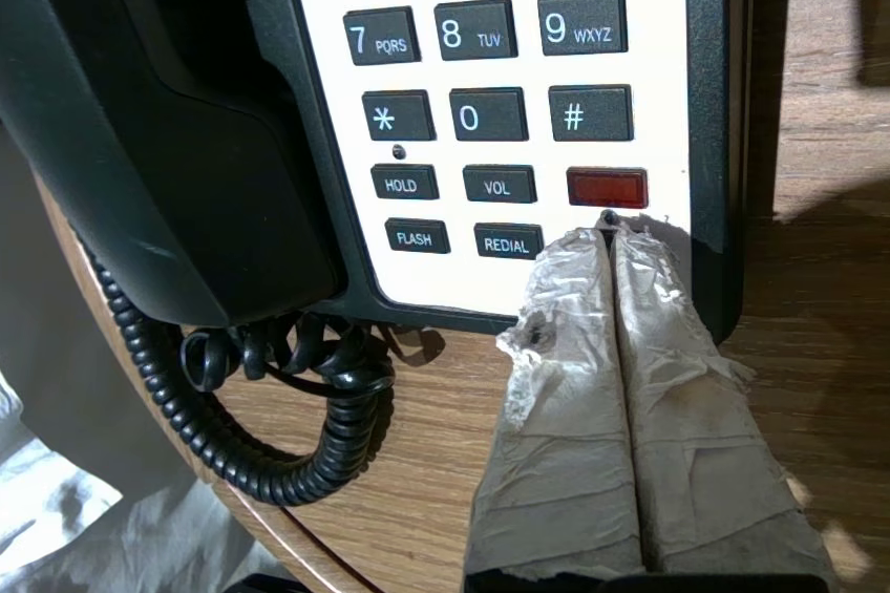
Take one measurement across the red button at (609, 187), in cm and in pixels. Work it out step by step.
Actual size ~ 1.4 cm
Opposite edges: (568, 186), (647, 189)
Size in the image = sqrt((647 - 568)**2 + (189 - 186)**2) = 79 px
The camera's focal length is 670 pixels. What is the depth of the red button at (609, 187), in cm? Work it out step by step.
Depth = focal length * actual size / size in the image = 670 * 1.4 / 79 = 11.9 cm
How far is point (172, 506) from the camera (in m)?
0.636
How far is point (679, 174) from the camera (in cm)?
11.3
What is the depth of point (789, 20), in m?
0.128
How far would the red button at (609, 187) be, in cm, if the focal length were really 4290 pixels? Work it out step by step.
Depth = focal length * actual size / size in the image = 4290 * 1.4 / 79 = 76.0 cm
